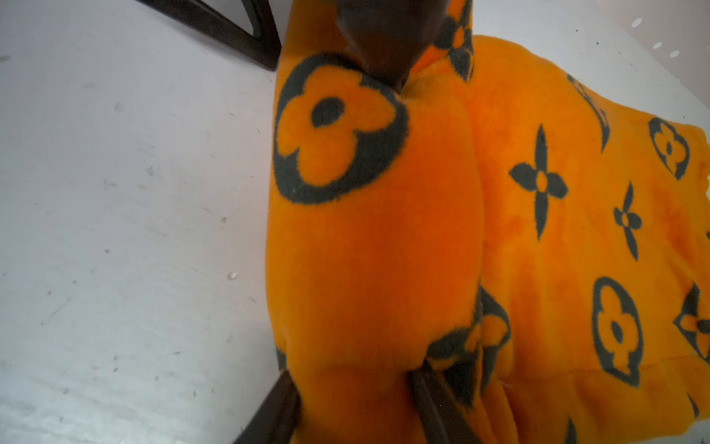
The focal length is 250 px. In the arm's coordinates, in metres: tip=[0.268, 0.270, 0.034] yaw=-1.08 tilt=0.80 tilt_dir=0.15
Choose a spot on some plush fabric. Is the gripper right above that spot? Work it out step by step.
Plush fabric: at (563, 313)
Where the gripper would land: (337, 348)
Offset right in the image ≈ 0.119 m
Offset up in the image ≈ 0.015 m
Image right, in the arm's axes = (cos(yaw), sin(yaw)) = (cos(-1.08), sin(-1.08)) = (0.471, -0.882)
Image up, in the arm's axes = (-sin(yaw), cos(yaw)) = (0.882, 0.471)
Move = offset right × image right + offset up × image up = 0.119 × (0.471, -0.882) + 0.015 × (0.882, 0.471) = (0.069, -0.098) m
Goal = tip + move = (0.268, 0.270) + (0.069, -0.098) = (0.337, 0.172) m
Distance to move = √(0.069² + (-0.098)²) = 0.120 m
Lined up (within 0.02 m)? 0.120 ≥ 0.02, so no
